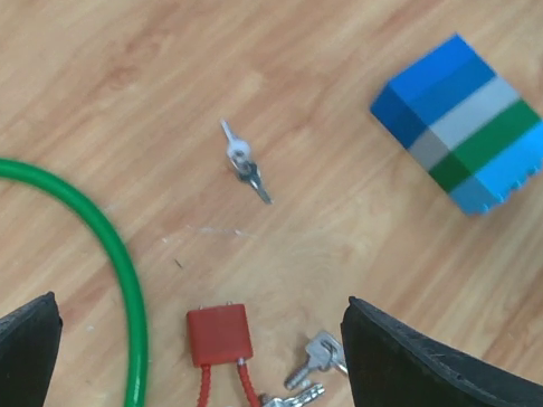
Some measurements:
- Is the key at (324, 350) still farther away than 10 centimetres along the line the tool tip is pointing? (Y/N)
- N
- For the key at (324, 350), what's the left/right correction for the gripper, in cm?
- 6.6 centimetres to the right to line up with the key at (324, 350).
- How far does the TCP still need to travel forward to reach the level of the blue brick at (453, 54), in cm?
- 21.0 centimetres from the fingertips.
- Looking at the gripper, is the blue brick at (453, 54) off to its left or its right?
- Right!
